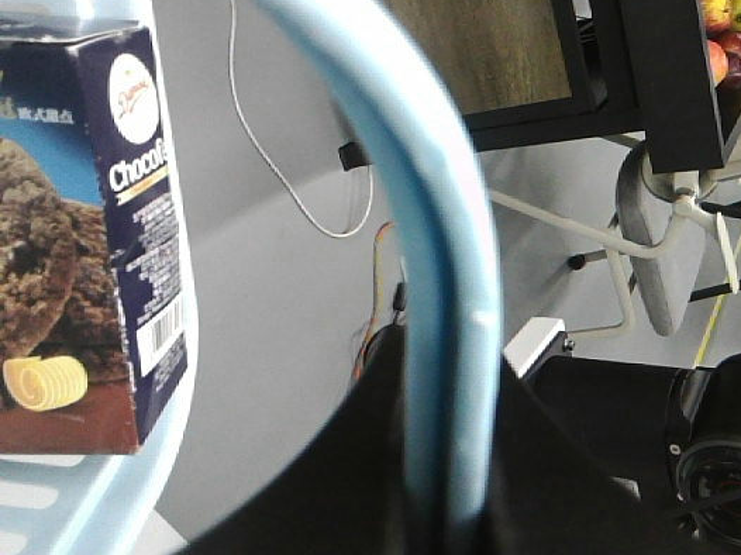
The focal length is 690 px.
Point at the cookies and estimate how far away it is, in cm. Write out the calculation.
Location: (106, 230)
Edge pixels: (95, 28), (95, 454)
Apparent span = 454 - 28 = 426 px
Actual span ≈ 12.5 cm
Distance from the camera = focal length * actual span / apparent span = 690 * 12.5 / 426 = 20.2 cm
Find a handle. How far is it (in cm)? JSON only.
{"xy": [424, 214], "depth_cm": 7.6}
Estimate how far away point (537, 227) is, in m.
2.248
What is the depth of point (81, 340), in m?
0.198
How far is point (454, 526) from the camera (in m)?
0.081
